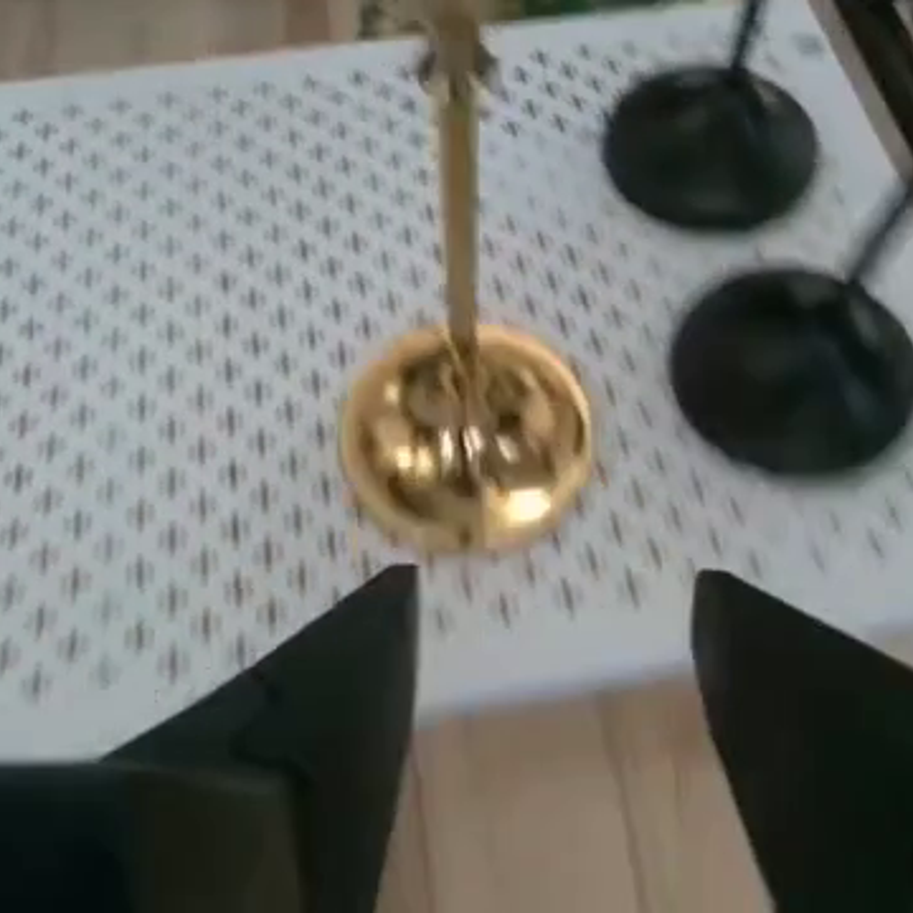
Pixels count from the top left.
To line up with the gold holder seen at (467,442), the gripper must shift left.
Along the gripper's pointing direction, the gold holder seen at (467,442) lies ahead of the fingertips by 9.3 centimeters.
